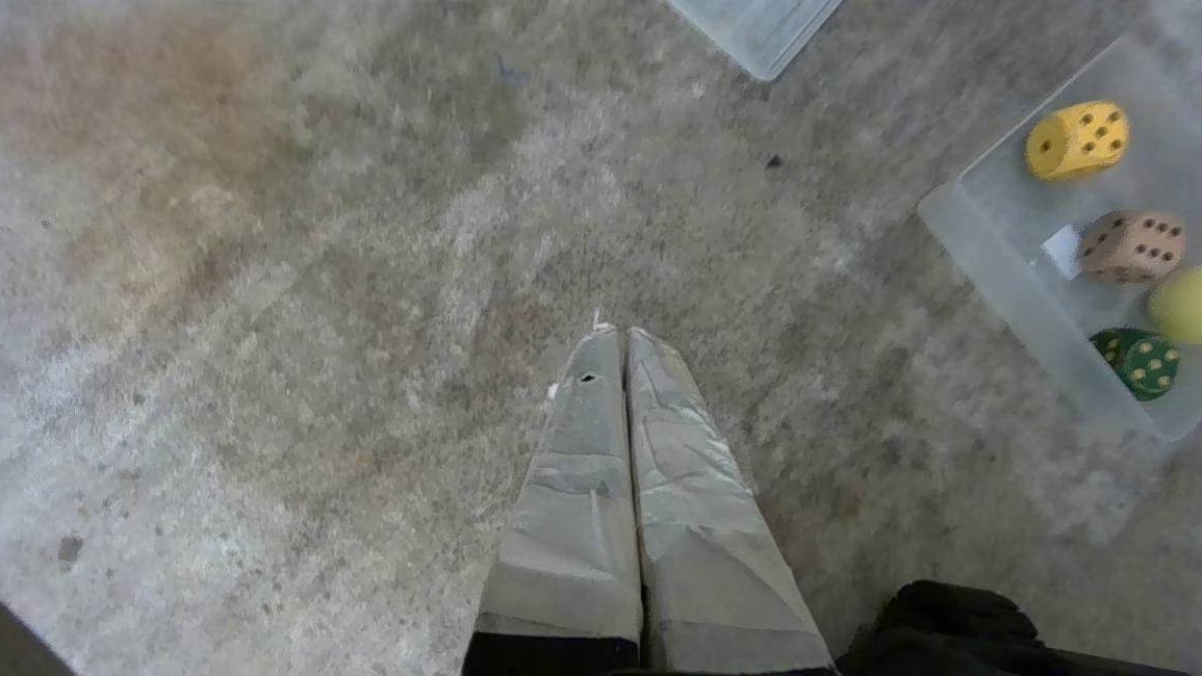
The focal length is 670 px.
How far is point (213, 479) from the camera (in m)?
0.57
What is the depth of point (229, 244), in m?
0.57
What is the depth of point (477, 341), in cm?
57.4
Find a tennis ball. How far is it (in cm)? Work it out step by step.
Location: (1187, 305)
Edges: (1183, 269), (1183, 344)
Apparent size = 344 - 269 = 75 px
Physical size ~ 6.2 cm
Distance = focal length * physical size / apparent size = 670 * 6.2 / 75 = 55.4 cm
